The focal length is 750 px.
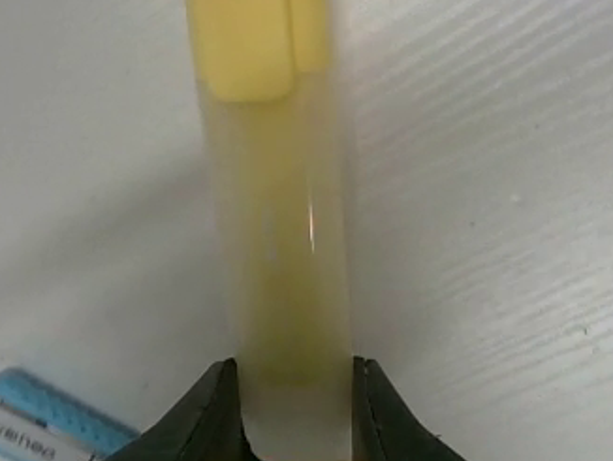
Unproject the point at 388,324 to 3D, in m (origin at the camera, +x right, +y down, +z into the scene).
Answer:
(0.018, 0.020, 0.159)

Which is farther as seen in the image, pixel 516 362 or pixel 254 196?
pixel 516 362

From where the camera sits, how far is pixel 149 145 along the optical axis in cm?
15.2

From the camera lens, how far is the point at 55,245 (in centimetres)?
15.9

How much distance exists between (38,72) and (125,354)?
62mm

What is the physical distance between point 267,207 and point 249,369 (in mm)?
32

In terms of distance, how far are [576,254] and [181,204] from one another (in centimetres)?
8.2

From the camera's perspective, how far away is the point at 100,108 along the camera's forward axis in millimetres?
150

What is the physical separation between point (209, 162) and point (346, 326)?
4.3 cm

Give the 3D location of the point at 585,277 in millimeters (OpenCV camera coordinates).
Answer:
(58, 10, 153)

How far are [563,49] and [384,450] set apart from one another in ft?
0.286

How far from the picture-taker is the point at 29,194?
0.156m

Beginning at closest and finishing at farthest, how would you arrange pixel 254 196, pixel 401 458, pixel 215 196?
pixel 401 458
pixel 254 196
pixel 215 196

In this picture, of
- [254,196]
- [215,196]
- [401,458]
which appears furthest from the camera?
[215,196]

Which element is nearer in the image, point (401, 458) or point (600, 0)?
point (401, 458)

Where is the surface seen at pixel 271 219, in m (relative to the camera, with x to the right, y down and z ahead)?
(-0.006, -0.002, 0.134)

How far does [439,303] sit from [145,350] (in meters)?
0.065

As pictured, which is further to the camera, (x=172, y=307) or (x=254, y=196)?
(x=172, y=307)

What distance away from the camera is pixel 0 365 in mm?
169

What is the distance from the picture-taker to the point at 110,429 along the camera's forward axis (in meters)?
0.168

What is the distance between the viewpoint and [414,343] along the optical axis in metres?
0.160

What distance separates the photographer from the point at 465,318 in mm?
157

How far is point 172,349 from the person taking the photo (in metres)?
0.164
